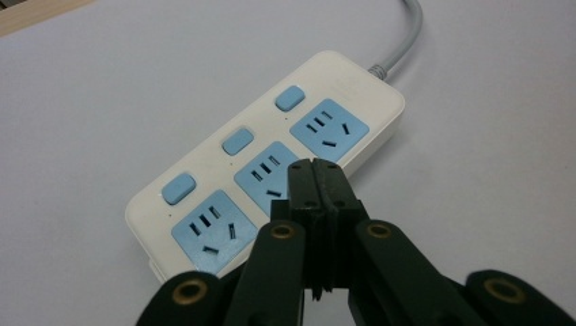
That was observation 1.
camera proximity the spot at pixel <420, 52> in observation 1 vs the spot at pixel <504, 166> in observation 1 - the spot at pixel <504, 166> in observation 1
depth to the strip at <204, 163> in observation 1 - 16.8 centimetres
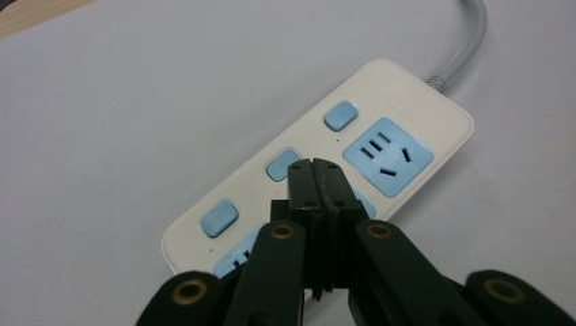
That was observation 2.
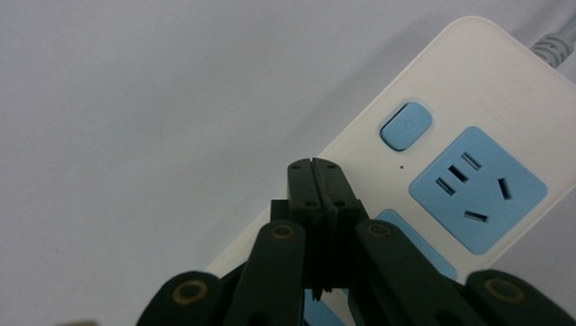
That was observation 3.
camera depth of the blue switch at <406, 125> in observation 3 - 10.8 centimetres
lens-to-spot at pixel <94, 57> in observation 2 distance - 24.7 centimetres
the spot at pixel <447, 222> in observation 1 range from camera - 17.1 centimetres
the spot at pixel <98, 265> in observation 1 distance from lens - 17.6 centimetres
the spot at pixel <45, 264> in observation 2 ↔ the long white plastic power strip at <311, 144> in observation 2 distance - 17.5 centimetres
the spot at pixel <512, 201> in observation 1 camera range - 17.3 centimetres
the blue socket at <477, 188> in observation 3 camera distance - 10.4 centimetres
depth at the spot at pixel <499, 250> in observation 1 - 16.1 centimetres
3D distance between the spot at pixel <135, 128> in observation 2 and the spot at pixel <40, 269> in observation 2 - 10.3 centimetres
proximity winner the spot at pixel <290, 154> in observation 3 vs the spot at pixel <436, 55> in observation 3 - the spot at pixel <436, 55> in observation 3
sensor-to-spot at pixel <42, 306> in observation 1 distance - 16.8 centimetres
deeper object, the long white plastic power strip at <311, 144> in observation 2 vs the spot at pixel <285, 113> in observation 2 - the spot at pixel <285, 113> in observation 2
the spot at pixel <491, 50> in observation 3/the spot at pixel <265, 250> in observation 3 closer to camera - the spot at pixel <265, 250> in observation 3
